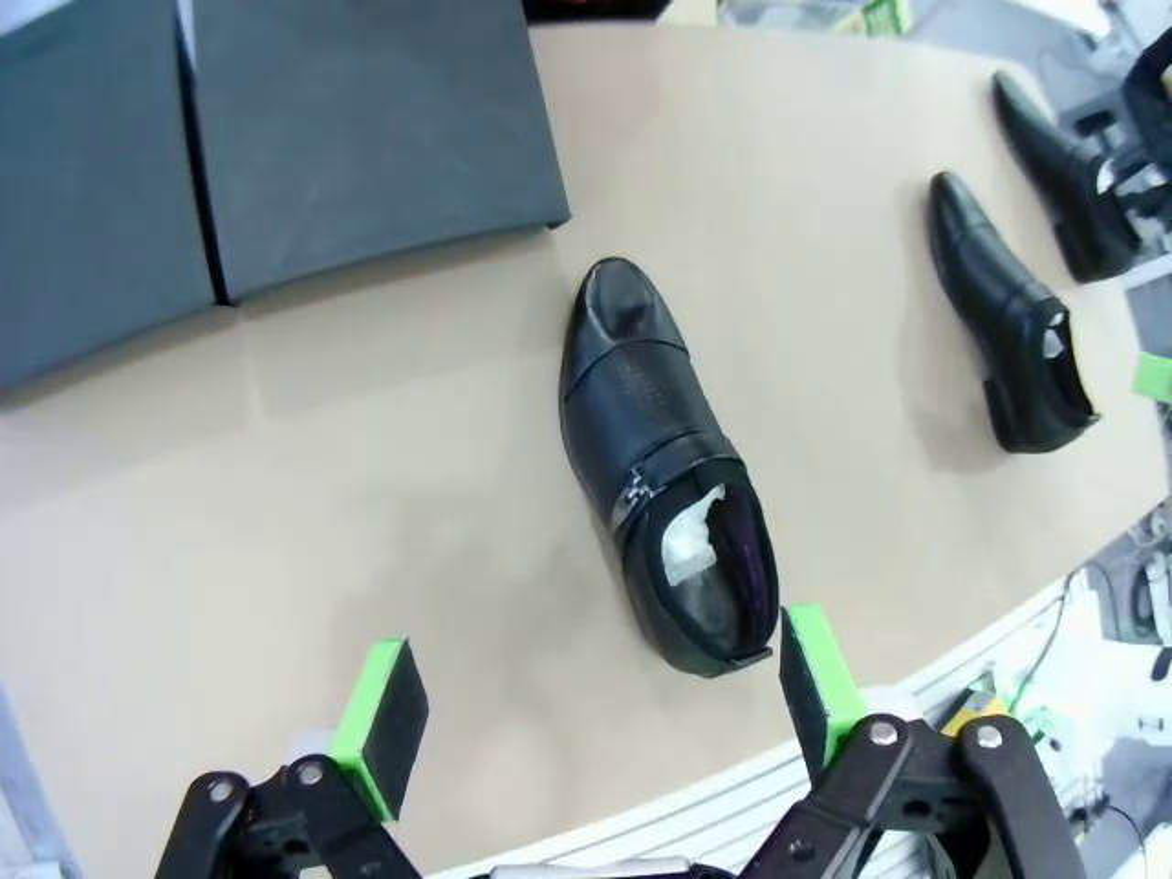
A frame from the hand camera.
How wide must the gripper open to fit around the glossy black leather dress shoe seen at (661, 475)? [mm] Return JSON. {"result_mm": 91}
Looking at this picture, how long is the glossy black leather dress shoe seen at (661, 475)? [mm] Return JSON. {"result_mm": 259}
what depth is the glossy black leather dress shoe seen at (661, 475) at
[mm] Return JSON. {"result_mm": 369}
